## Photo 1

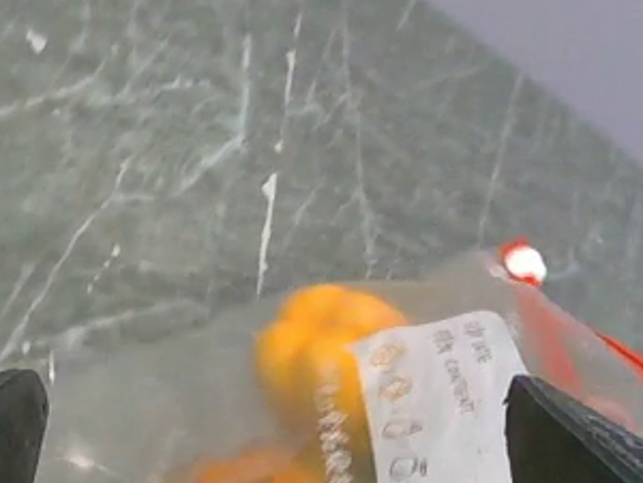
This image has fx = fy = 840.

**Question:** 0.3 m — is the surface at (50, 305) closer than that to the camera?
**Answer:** No.

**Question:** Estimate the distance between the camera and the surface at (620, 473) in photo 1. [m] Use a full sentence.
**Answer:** Relative to the camera, the surface at (620, 473) in photo 1 sits at a depth of 0.096 m.

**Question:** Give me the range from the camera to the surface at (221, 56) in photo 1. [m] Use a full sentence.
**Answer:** The distance between the lens and the surface at (221, 56) in photo 1 is 0.600 m.

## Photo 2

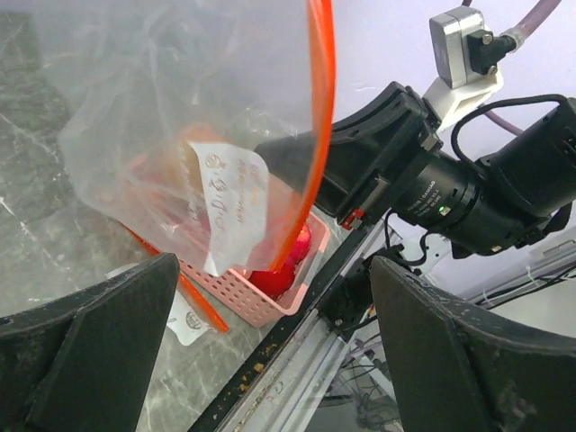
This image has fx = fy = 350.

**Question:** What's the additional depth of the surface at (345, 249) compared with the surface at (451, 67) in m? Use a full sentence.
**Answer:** Seen from the camera, the surface at (345, 249) lies further off than the surface at (451, 67) by about 0.535 m.

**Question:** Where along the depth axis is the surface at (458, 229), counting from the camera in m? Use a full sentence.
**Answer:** Along the camera's viewing axis, the surface at (458, 229) is 0.266 m out.

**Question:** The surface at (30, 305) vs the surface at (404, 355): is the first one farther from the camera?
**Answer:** Yes.

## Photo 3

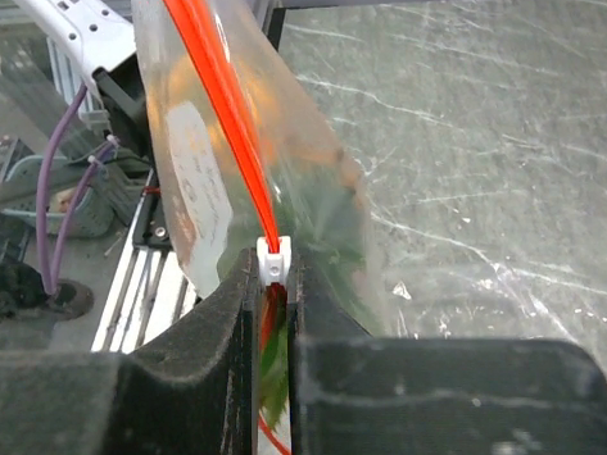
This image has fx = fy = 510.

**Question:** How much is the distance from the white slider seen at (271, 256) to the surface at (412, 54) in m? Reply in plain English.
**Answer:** Straight-line distance, the white slider seen at (271, 256) to the surface at (412, 54): 0.498 m.

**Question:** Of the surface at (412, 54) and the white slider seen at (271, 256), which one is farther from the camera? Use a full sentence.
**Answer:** Of the white slider seen at (271, 256) and the surface at (412, 54), the one farther from the camera is the surface at (412, 54).

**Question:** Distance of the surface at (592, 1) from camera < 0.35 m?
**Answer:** No.

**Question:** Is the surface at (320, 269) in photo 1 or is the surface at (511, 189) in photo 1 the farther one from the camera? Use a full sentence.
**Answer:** Between the surface at (320, 269) in photo 1 and the surface at (511, 189) in photo 1, the object deeper in the scene is the surface at (511, 189) in photo 1.

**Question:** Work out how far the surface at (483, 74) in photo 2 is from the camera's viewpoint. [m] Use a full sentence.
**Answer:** By my estimate, the surface at (483, 74) in photo 2 is 0.214 m from the camera.

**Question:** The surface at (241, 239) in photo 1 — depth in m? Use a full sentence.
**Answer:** From where the picture was taken, the surface at (241, 239) in photo 1 is about 0.552 m away.

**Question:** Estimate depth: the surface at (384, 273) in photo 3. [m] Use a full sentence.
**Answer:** Seen from the camera, the surface at (384, 273) in photo 3 lies at a depth of 0.448 m.

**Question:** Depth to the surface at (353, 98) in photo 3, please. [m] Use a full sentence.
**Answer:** The image puts the surface at (353, 98) in photo 3 at a depth of 0.553 m.

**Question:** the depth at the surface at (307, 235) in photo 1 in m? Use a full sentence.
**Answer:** The camera sees the surface at (307, 235) in photo 1 at a depth of 0.593 m.

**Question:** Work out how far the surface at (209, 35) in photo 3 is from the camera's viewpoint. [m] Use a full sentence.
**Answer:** The surface at (209, 35) in photo 3 lies at roughly 0.131 m from the camera.

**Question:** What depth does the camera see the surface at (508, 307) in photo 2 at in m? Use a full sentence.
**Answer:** From where the picture was taken, the surface at (508, 307) in photo 2 is about 0.925 m away.

